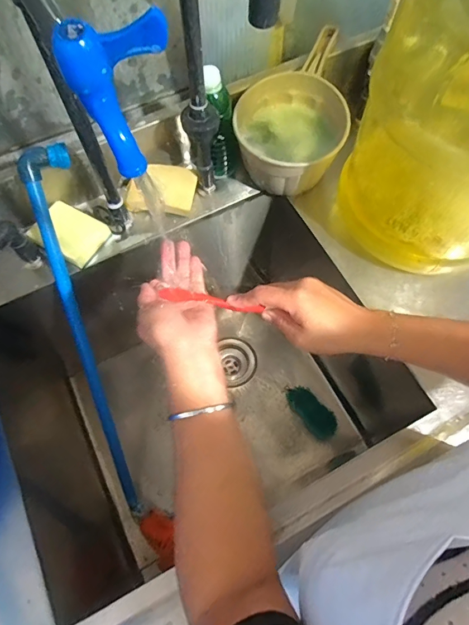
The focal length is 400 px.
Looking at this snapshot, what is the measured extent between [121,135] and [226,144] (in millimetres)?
411

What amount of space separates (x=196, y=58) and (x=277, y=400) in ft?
2.176

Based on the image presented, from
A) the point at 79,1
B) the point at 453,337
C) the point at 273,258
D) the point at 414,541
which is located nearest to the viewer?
the point at 414,541

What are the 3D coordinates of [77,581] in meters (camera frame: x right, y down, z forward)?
(-0.273, 0.468, 0.705)

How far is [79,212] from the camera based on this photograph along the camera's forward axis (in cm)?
63.8

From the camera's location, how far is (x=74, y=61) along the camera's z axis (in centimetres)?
23.1

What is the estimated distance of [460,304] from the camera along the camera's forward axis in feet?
1.961

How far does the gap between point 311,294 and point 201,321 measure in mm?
113

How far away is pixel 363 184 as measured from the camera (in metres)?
0.561

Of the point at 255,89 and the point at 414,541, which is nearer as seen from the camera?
the point at 414,541

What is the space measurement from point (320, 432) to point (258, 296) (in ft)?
1.772

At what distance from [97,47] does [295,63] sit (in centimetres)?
52.2

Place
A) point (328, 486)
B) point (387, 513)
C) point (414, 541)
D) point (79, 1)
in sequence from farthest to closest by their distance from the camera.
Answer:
point (79, 1), point (328, 486), point (387, 513), point (414, 541)

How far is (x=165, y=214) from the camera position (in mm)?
660

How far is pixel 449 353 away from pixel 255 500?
22.6cm

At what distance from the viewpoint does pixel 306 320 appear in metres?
0.403

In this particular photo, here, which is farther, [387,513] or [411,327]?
[411,327]

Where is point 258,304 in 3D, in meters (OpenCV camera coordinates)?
(0.025, -0.008, 0.419)

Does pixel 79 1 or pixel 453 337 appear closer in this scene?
pixel 453 337

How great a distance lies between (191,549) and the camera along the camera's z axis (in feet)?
1.061

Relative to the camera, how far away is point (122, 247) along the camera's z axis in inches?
25.33

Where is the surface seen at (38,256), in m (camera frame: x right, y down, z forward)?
(-0.304, -0.087, 0.626)

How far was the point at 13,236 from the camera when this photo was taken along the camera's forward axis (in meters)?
0.565
